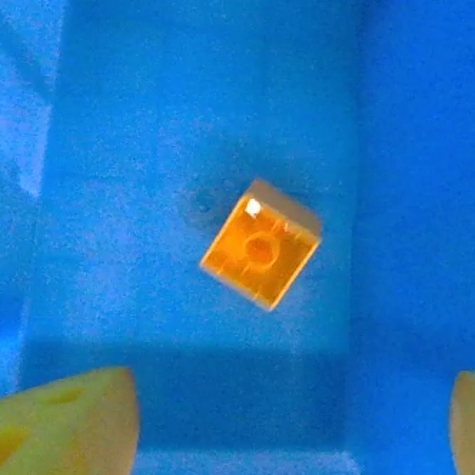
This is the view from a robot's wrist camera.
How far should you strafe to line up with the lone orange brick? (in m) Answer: 0.013 m left
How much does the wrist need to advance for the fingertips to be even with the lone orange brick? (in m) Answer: 0.109 m
